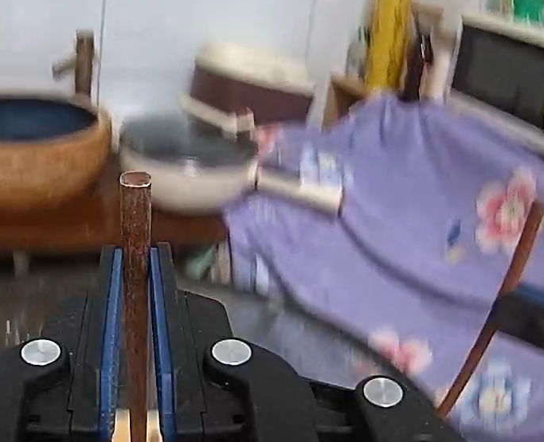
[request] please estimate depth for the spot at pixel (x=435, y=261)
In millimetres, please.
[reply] 946mm
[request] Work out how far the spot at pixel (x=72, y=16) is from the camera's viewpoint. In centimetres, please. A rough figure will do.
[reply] 104cm
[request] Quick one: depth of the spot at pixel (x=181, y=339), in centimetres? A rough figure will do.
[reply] 9cm
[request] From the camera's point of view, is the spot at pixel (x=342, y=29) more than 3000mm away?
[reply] no
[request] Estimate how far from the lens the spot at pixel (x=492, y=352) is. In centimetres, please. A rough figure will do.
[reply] 82cm
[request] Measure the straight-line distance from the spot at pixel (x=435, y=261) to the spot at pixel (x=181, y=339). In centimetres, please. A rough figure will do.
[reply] 93cm
